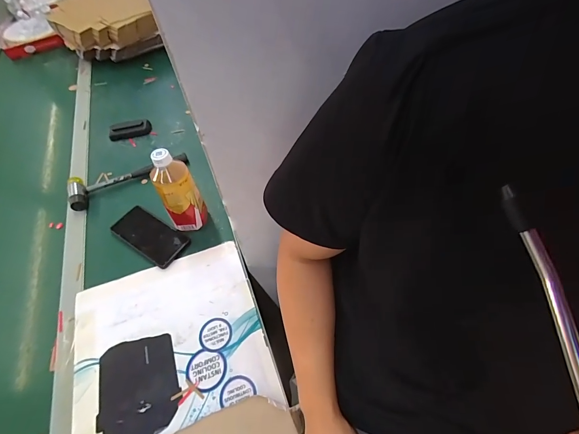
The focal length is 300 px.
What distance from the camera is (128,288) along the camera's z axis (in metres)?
0.571

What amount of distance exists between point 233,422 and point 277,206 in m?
0.345

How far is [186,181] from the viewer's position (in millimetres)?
549

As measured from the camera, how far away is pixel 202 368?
1.604ft

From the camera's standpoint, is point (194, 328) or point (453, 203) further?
point (194, 328)

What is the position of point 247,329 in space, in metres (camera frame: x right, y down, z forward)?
(-0.072, 0.193, 0.523)

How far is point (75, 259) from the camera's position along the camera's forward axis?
0.621m

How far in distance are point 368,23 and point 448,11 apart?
15.8 centimetres

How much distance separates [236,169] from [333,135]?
0.162 m

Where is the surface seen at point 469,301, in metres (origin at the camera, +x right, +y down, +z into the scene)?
(0.155, 0.073, 0.261)

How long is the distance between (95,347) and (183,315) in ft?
0.490

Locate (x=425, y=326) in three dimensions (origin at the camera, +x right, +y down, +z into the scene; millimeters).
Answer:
(130, 105, 289)

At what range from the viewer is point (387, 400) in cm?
36.2

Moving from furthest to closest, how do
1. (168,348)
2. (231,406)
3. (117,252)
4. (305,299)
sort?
(117,252)
(168,348)
(231,406)
(305,299)

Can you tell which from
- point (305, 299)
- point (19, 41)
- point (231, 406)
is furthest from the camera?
point (19, 41)

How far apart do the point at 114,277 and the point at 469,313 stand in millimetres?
597

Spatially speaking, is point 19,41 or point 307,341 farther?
point 19,41

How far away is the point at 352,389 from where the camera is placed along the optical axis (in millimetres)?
386

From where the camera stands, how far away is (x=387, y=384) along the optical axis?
0.347m

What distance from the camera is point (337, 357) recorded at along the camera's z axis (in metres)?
0.388

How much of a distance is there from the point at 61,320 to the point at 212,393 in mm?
313

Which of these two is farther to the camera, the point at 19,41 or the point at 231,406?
the point at 19,41

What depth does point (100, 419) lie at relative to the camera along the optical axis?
455 millimetres
